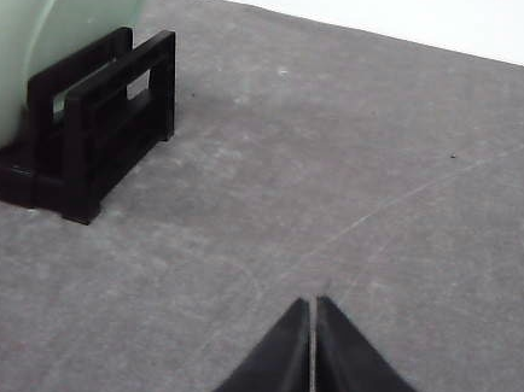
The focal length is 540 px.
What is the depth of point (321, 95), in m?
0.52
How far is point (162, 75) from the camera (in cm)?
37.1
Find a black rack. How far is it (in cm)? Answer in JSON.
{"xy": [71, 153], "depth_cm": 28.8}
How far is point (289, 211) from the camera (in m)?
0.36
